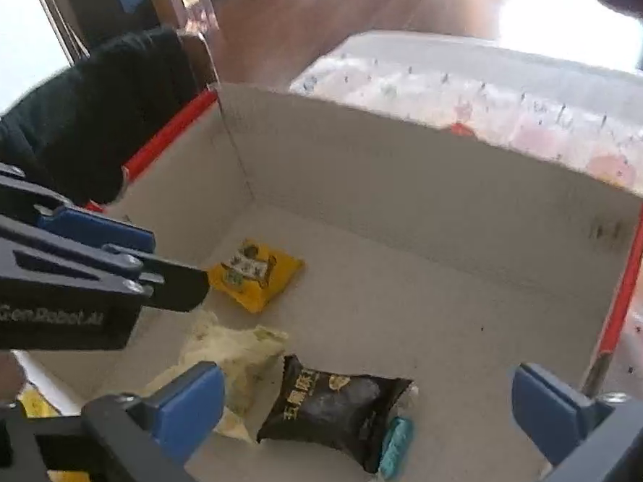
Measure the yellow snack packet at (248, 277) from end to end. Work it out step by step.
Real size ≈ 4.1 cm
Endpoints: (234, 299), (269, 247)
Apparent size = √((269 - 234)² + (299 - 247)²) = 63 px
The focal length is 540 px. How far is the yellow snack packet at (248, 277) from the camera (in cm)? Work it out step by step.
Distance = focal length · real size / apparent size = 540 · 4.1 / 63 = 35.1 cm
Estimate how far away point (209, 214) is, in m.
0.37
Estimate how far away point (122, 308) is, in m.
0.13
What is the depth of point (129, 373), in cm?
32.3
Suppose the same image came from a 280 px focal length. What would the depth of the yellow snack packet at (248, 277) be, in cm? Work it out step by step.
Distance = focal length · real size / apparent size = 280 · 4.1 / 63 = 18.2 cm
